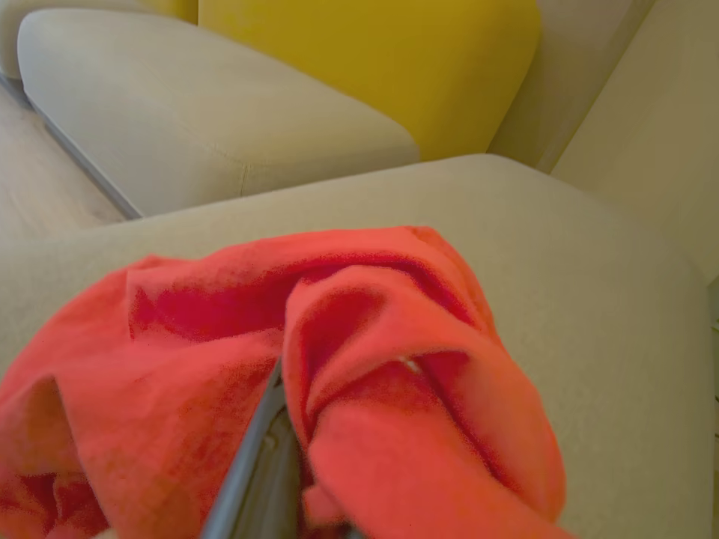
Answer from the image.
In the real scene, the point at (147, 74) and the yellow cushion located at (364, 61) are separated by 0.528 m, point to point.
Of the point at (631, 22) and the point at (320, 35), nearest the camera position is the point at (631, 22).
The camera is separated from the yellow cushion located at (364, 61) by 0.957 m.
The scene depth at the point at (471, 147) is 0.969 m.
